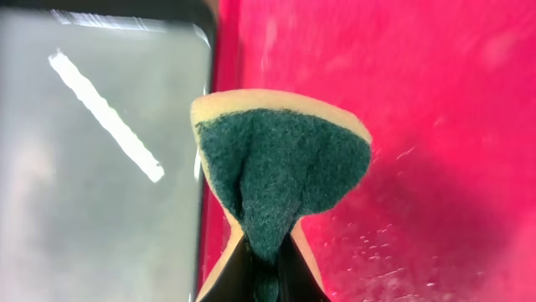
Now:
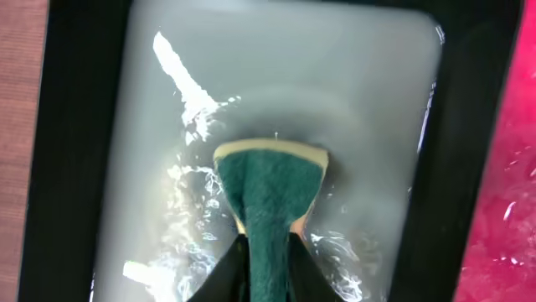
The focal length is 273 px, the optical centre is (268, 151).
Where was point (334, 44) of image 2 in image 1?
[145, 46]
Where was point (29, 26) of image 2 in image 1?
out of view
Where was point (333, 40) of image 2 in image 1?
[144, 44]
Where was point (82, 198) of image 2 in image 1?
out of view
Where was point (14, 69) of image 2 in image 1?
out of view
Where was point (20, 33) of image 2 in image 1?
out of view
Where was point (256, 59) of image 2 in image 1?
[91, 59]
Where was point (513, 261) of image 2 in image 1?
hidden
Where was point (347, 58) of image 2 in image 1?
[155, 55]
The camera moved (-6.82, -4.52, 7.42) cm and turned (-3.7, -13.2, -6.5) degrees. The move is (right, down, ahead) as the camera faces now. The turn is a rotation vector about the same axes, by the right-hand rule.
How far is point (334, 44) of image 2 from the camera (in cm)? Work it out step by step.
Match in image 1: (145, 46)
Lens distortion: small
With the camera's turn undone = (145, 46) rotated by (3.7, 13.2, 6.5) degrees = (225, 24)
Disparity in x = 225 - 334 = -109 px
Pixels from centre = 225 - 268 = -43 px
Depth = (focal length * move right - pixels from centre * move ahead) / disparity = (273 * (-6.82) - (-43) * 7.42) / (-109) = (-1861.86 - (-319.06)) / (-109) = -1542.8 / (-109) = 14.2 cm
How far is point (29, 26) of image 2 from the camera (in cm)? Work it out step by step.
Match in image 1: out of view, so can't triangulate
Estimated depth: about 17.8 cm
